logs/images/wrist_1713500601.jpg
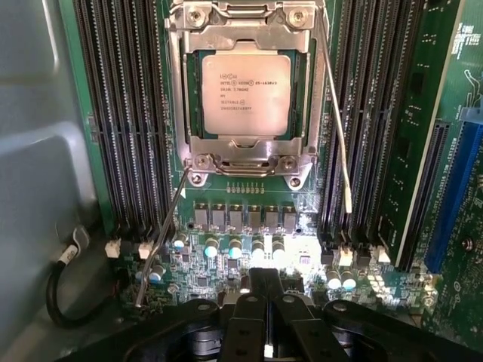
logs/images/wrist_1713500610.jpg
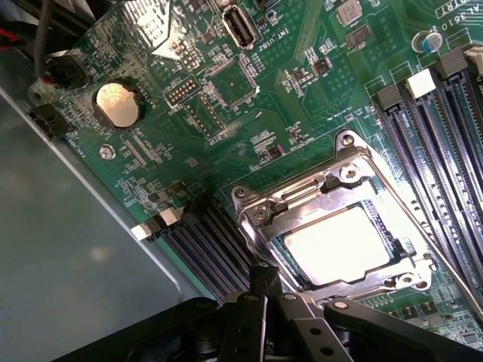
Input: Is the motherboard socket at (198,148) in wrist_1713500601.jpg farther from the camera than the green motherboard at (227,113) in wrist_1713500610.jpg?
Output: Yes.
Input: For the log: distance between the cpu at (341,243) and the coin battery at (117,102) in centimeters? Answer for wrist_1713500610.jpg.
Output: 12.4 cm.
